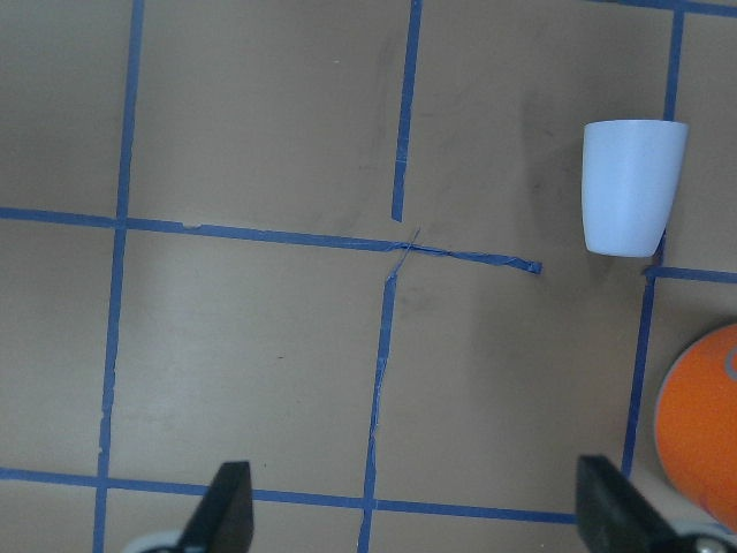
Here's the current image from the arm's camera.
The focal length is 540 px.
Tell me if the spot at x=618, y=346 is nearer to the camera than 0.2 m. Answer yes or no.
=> no
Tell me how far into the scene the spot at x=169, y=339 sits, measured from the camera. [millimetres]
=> Estimated at 480 mm.
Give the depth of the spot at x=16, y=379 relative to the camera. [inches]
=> About 18.9 in.
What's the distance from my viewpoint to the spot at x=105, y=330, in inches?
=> About 18.8 in from the camera.
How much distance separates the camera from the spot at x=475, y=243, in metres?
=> Estimated at 0.481 m.
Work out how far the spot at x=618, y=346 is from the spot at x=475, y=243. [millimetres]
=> ~163 mm
